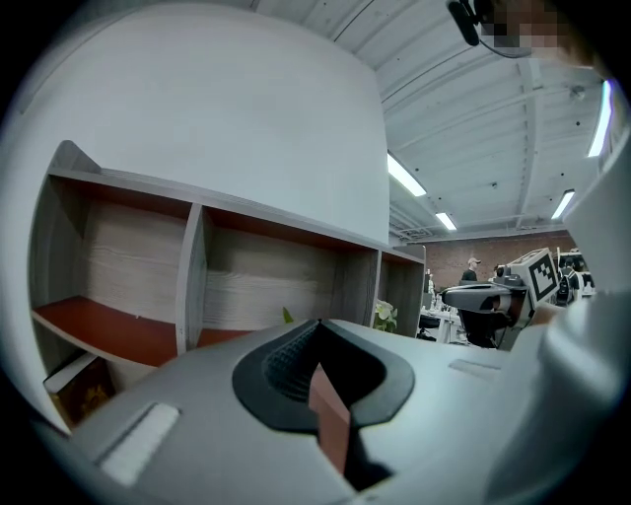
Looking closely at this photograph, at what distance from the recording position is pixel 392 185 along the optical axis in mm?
2505

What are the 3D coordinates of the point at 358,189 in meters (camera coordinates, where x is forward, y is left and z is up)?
(0.460, -0.134, 0.194)

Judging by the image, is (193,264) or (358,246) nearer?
(193,264)

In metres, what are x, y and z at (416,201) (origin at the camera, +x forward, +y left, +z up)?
(2.791, -2.141, 1.022)

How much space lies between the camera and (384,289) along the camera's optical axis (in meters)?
0.49

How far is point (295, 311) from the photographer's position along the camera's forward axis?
32.5cm

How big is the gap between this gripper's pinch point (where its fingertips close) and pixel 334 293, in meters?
0.28

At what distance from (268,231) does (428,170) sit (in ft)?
8.95

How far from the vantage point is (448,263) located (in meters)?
3.48

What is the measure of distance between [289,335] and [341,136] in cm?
57.8

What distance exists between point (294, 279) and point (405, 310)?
1.270 feet

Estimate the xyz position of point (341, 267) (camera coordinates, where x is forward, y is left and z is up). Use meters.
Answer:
(0.377, -0.062, -0.049)

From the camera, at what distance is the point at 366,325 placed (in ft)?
0.91

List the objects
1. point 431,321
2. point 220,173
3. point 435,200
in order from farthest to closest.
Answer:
point 435,200, point 431,321, point 220,173

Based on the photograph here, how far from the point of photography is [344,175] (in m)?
0.43

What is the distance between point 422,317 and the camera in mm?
2233

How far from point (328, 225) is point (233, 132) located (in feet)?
1.08

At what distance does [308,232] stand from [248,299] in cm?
18.8

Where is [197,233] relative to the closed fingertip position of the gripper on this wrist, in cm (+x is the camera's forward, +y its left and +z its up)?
(3.0, 14.2, 7.1)

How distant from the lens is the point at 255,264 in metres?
0.29

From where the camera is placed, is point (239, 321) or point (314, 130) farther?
point (314, 130)

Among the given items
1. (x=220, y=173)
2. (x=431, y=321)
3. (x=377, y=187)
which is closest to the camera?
(x=220, y=173)

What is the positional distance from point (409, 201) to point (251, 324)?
11.758 ft

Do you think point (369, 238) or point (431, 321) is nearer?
point (369, 238)

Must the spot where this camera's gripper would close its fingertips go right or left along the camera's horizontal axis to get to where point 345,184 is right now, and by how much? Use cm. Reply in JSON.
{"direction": "right", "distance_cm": 7.8}

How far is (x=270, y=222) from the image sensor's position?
0.18 metres

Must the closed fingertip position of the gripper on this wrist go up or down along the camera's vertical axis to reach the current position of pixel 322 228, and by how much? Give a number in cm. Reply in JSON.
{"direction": "up", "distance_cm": 8.3}
